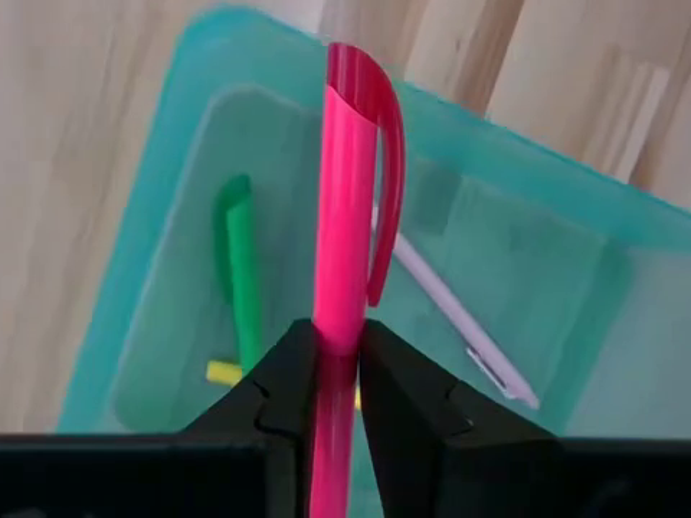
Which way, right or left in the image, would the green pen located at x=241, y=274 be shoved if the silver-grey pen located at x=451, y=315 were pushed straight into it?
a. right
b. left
b
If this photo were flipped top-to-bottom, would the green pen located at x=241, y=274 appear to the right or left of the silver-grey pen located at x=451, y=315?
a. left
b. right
a
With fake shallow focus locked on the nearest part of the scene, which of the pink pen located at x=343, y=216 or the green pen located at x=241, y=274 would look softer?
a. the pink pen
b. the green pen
b
